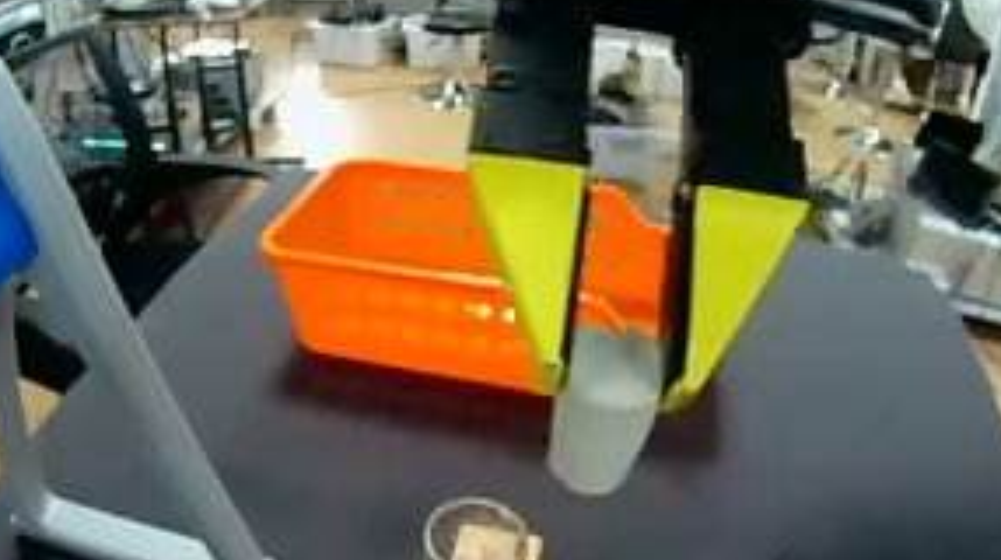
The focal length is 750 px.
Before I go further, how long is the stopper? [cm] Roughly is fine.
3 cm
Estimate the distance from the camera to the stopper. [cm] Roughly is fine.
12 cm
